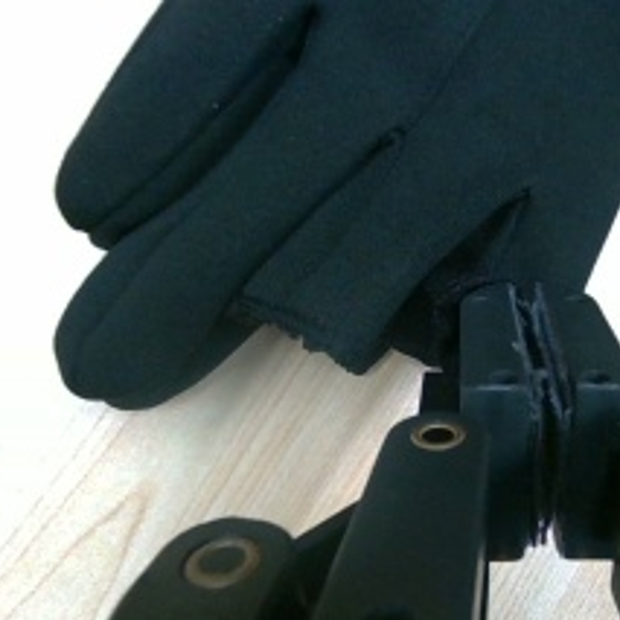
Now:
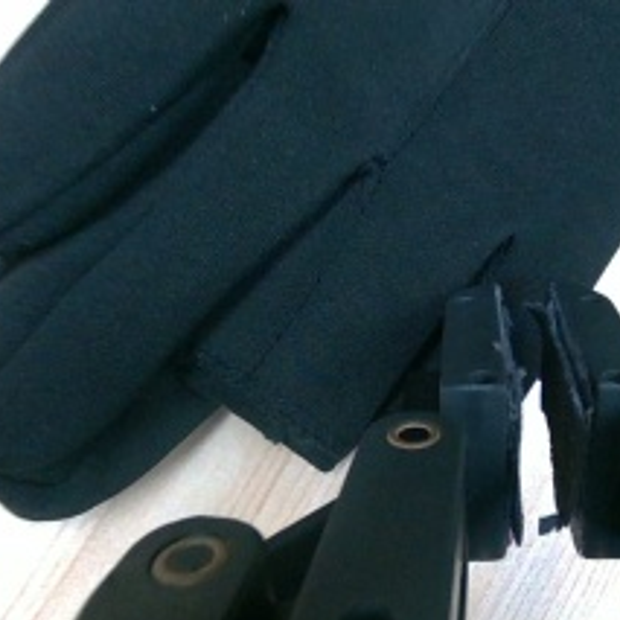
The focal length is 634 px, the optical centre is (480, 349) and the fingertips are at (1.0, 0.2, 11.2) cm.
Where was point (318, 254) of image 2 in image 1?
[348, 208]
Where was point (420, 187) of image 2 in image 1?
[437, 150]
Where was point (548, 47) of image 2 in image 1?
[545, 20]
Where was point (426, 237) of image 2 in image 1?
[441, 191]
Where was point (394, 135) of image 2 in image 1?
[412, 107]
